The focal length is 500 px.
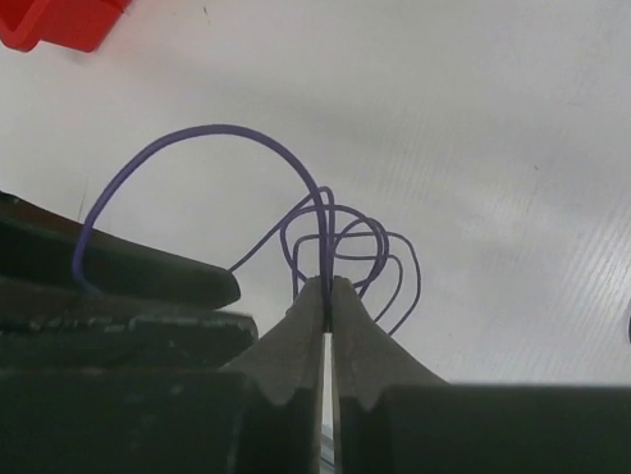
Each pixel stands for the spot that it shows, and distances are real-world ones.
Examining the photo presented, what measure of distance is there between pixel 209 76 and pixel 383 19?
0.504ft

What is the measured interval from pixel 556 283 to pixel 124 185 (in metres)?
0.37

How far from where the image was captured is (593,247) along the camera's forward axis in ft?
0.98

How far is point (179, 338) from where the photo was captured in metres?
0.14

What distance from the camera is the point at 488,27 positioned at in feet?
1.07

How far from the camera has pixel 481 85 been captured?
12.89 inches

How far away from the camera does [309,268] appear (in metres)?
0.38

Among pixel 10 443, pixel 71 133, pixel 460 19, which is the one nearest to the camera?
pixel 10 443

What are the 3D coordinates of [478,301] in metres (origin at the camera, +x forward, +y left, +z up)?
(0.329, -0.109, -0.042)

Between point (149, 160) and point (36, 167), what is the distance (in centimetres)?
15.0

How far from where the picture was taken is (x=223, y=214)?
16.27 inches

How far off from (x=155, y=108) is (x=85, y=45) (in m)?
0.09

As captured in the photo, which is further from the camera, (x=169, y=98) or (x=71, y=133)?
(x=71, y=133)

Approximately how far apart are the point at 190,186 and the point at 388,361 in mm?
369

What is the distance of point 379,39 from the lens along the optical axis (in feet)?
1.17

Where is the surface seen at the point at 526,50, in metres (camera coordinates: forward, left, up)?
(0.316, -0.137, 0.121)

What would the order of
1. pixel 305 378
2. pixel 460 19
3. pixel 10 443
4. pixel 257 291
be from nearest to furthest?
pixel 10 443, pixel 305 378, pixel 460 19, pixel 257 291

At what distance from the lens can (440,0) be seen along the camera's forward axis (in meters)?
0.34

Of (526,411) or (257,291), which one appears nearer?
(526,411)

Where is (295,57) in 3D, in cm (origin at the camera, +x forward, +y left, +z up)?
(38.5, 1.5, 14.0)

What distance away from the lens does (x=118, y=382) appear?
0.04 meters

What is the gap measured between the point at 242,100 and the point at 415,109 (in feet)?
0.47
